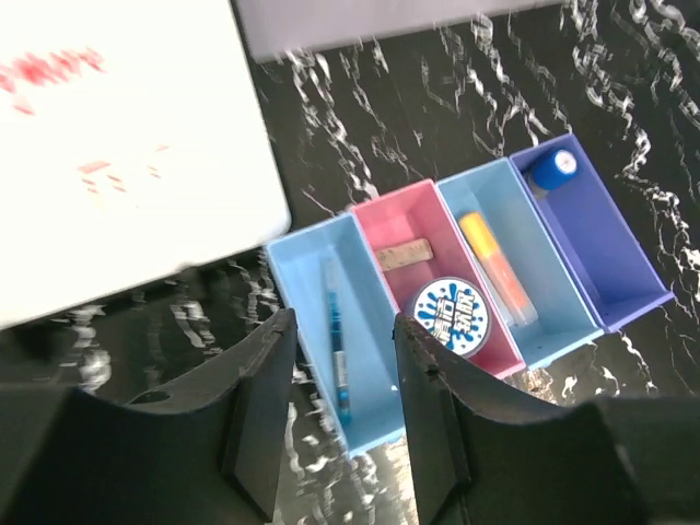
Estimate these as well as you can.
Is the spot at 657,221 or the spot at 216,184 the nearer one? the spot at 216,184
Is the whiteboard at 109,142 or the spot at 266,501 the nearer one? the spot at 266,501
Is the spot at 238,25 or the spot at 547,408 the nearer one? the spot at 547,408
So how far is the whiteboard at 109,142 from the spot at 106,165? ~1.7 centimeters
